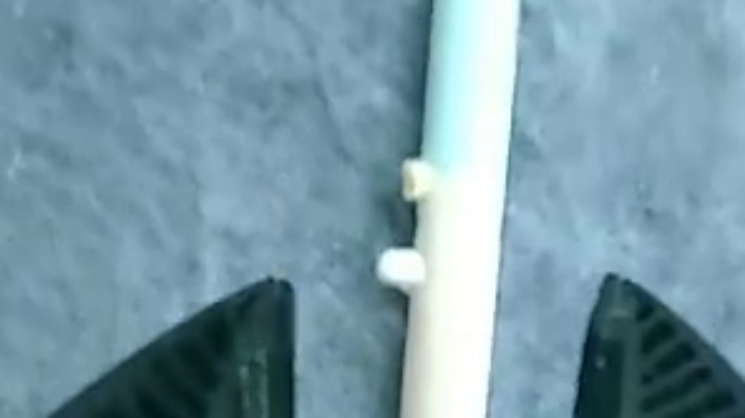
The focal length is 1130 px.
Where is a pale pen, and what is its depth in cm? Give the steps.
Pixel: (459, 76)
Edge pixels: (404, 192), (505, 201)
Span in the image = √((505 - 404)² + (201 - 192)²) = 101 px
Actual span ≈ 1.4 cm
Distance from the camera = focal length · actual span / span in the image = 1130 · 1.4 / 101 = 15.7 cm
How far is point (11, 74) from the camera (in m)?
0.16
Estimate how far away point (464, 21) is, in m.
0.16
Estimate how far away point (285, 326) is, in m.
0.12
